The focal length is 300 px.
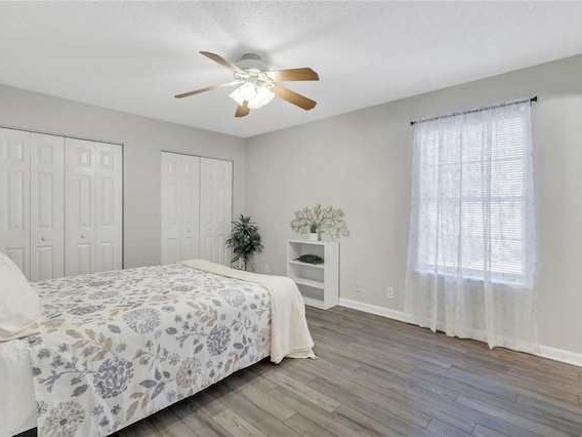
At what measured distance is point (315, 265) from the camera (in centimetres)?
414

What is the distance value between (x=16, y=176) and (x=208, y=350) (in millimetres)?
2935

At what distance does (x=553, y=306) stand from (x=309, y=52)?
3.04 meters

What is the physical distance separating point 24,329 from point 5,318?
103mm

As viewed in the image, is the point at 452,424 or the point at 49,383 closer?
the point at 49,383

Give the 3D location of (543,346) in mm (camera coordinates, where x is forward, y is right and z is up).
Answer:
(2719, 2267, -1144)

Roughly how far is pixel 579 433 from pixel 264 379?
199 centimetres

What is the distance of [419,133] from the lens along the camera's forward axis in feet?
11.2

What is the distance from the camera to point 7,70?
2.81 meters

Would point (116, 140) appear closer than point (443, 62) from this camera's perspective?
No

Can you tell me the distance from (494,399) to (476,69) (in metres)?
2.75

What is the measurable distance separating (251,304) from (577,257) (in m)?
2.76

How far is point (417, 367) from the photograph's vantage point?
253 centimetres

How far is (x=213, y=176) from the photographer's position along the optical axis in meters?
5.07

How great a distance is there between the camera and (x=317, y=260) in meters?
4.25

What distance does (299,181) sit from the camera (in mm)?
4699

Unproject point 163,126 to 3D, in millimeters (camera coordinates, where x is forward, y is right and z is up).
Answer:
(4402, -1853, 1334)

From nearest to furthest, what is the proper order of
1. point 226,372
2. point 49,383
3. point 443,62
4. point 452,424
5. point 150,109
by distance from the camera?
point 49,383, point 452,424, point 226,372, point 443,62, point 150,109

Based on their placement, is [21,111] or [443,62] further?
[21,111]

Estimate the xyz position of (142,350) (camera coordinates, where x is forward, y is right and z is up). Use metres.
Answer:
(1.83, -0.89, -0.79)

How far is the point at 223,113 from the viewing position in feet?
13.3

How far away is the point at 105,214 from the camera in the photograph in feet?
12.7

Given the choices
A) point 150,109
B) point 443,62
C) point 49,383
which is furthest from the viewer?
point 150,109
